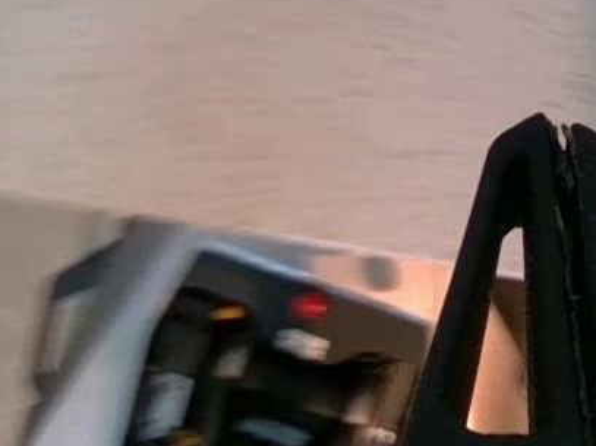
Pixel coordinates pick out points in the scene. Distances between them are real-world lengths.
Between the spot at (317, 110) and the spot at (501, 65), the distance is 0.063 m.
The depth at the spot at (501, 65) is 0.292 m.
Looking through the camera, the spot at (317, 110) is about 0.313 m away.
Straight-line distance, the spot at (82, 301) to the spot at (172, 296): 0.133 m.
